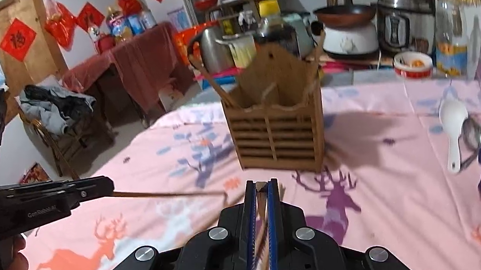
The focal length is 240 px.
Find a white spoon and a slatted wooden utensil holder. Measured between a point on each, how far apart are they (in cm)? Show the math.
White spoon: at (452, 112), depth ≈ 35.8 cm
Slatted wooden utensil holder: at (273, 106), depth ≈ 33.8 cm
Offset in the image plane ≈ 36.4 cm
Depth offset = 35.8 − 33.8 = 2.0 cm
Distance = √(offset in the image plane² + depth offset²) = √(36.4² + 2.0²) = 36.5 cm
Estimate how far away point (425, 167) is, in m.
0.300
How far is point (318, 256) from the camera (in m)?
0.068
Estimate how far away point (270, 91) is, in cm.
35.9
